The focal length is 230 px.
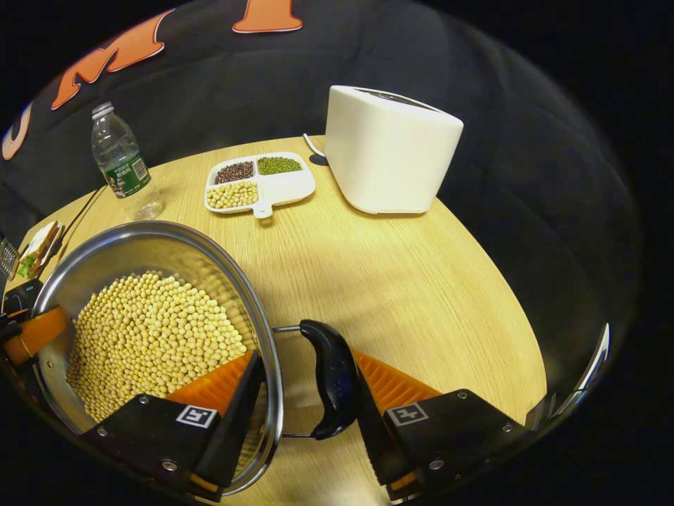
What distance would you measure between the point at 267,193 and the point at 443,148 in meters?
0.221

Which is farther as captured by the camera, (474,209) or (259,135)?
(474,209)

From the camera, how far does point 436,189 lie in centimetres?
25.8

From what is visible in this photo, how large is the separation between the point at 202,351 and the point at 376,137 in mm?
264

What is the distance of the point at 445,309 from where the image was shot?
0.665 feet

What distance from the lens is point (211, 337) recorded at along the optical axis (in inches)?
5.76

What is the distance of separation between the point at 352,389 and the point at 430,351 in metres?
0.113

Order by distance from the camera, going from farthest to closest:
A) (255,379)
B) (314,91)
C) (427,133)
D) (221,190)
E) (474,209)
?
(474,209) > (314,91) > (221,190) > (427,133) > (255,379)

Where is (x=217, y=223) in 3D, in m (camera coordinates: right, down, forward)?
(-0.144, -0.042, 0.244)

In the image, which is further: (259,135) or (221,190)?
(259,135)

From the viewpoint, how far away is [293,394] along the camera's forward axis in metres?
0.139

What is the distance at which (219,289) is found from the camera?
15.8 cm

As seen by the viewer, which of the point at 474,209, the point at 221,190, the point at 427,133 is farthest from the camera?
the point at 474,209

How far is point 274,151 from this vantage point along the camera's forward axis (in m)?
0.386

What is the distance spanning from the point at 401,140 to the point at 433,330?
206mm

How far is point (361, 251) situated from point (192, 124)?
481 millimetres

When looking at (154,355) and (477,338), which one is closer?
(154,355)

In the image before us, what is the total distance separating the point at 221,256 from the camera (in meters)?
0.129

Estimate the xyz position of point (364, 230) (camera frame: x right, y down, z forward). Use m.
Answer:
(0.033, -0.029, 0.259)

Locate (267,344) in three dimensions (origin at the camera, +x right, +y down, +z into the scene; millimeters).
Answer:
(-33, 53, 100)

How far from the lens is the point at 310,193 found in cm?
27.2

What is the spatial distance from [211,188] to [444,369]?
1.179 feet

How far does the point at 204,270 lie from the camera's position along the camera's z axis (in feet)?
0.503
